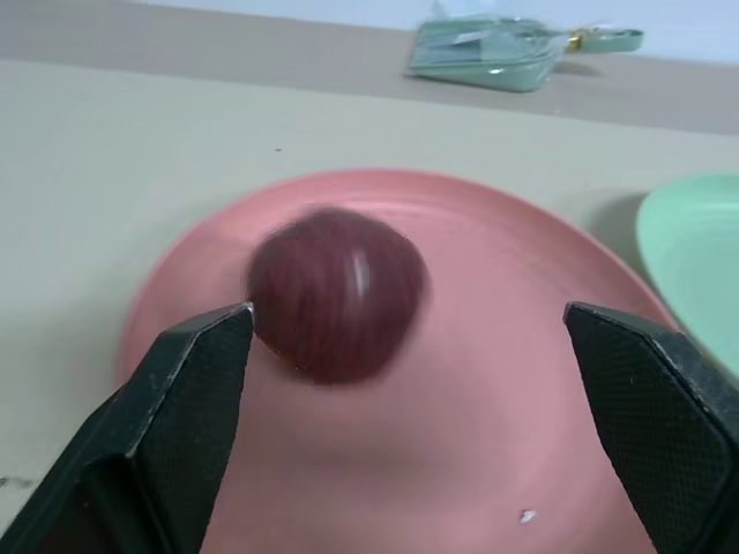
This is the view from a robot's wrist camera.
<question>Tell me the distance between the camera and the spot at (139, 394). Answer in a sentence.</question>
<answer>The range from the camera to the spot at (139, 394) is 64 mm.</answer>
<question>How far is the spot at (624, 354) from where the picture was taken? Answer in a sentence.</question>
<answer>The camera sees the spot at (624, 354) at a depth of 80 mm.</answer>
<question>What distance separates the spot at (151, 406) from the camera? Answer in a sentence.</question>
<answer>From where the picture was taken, the spot at (151, 406) is about 62 mm away.</answer>
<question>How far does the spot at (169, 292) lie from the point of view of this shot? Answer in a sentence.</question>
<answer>From the viewpoint of this photo, the spot at (169, 292) is 164 mm away.</answer>
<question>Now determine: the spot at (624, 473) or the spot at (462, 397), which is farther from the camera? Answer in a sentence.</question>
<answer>As for the spot at (624, 473) and the spot at (462, 397), the farther away is the spot at (462, 397).</answer>
